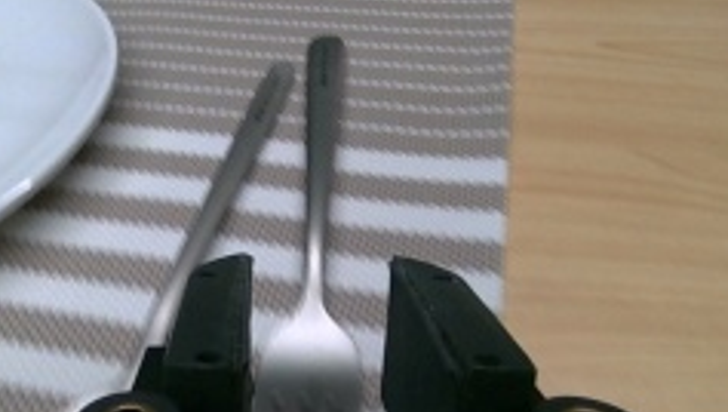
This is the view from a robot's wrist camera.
[request] Order the spoon near 219,189 and the fork near 317,345 by distance to the camera: which is closest?
[reply] That would be the fork.
[request] Using depth, how far is the placemat near 413,50 from the surface at 93,112 in centimetres?
[reply] I'd say 11.9 cm.
[request] How far from the camera would you say the placemat near 413,50 is in centimetres?
[reply] About 25.6 cm.
[request] Between the surface at 532,309 and the surface at 238,96, which is further from where the shot was taken?
[reply] It would be the surface at 238,96.
